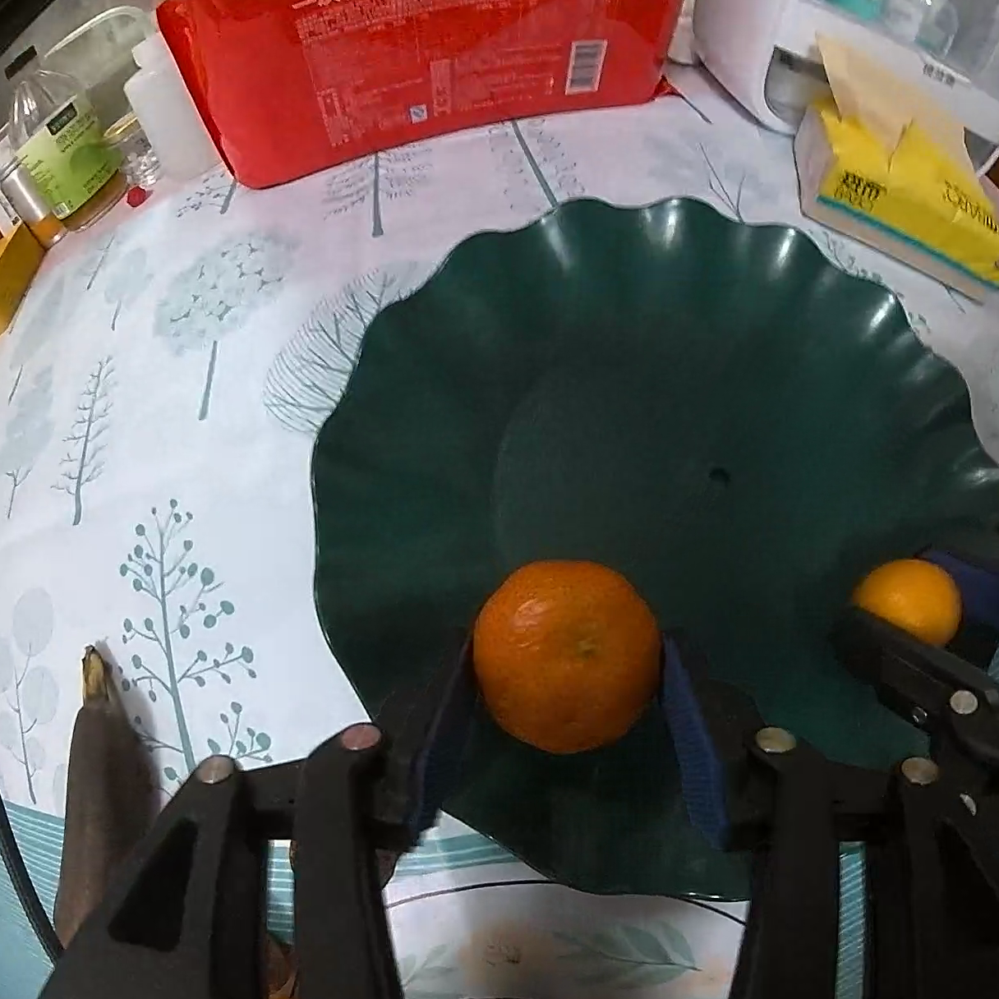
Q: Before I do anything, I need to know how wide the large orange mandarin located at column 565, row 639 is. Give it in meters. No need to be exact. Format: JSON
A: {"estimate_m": 0.04}
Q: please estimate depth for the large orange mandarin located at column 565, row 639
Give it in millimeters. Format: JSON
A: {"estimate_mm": 100}
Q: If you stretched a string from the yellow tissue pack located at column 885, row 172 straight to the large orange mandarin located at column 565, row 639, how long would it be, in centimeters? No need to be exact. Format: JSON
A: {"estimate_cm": 27}
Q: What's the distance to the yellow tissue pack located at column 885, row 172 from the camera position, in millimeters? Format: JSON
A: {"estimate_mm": 170}
